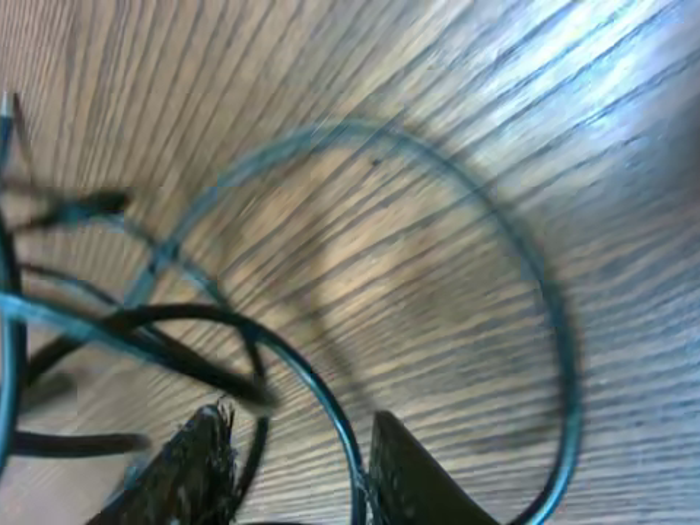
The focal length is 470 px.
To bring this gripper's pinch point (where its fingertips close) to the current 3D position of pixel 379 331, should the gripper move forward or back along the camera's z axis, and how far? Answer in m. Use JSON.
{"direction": "forward", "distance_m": 0.061}

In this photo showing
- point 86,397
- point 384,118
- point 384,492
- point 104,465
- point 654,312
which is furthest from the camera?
point 104,465

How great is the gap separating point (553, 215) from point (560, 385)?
0.149 feet

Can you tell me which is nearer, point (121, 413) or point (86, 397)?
point (121, 413)

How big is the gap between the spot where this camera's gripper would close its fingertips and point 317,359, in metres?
0.082

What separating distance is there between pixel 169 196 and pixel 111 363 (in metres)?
0.146

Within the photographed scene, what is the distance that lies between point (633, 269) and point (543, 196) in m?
0.025

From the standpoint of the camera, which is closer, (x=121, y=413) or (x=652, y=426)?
(x=652, y=426)

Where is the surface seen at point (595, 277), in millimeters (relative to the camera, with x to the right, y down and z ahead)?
(57, 4, 115)

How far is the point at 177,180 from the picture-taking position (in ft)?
0.622

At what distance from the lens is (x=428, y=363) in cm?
14.9

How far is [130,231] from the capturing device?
22.2 cm

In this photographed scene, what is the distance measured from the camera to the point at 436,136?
4.90 inches

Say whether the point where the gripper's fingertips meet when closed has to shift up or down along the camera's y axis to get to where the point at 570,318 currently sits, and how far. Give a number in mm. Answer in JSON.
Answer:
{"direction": "up", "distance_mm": 21}

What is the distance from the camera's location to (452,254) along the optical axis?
5.22 inches

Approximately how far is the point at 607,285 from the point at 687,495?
54 mm

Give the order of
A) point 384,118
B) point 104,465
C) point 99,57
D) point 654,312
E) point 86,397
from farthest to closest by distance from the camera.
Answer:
point 104,465 → point 86,397 → point 99,57 → point 384,118 → point 654,312

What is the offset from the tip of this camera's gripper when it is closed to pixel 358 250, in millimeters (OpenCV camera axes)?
(11, -38, 55)

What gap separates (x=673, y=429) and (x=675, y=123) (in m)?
0.069

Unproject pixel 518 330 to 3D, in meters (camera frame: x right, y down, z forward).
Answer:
(0.044, 0.018, 0.129)

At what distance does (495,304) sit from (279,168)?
8.0 cm

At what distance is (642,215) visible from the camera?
0.106m

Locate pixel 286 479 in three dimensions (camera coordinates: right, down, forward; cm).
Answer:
(-2.9, 9.8, 21.3)

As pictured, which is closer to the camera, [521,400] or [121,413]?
[521,400]

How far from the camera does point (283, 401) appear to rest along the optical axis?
0.196 meters

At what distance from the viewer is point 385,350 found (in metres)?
0.157

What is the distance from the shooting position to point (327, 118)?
141 millimetres
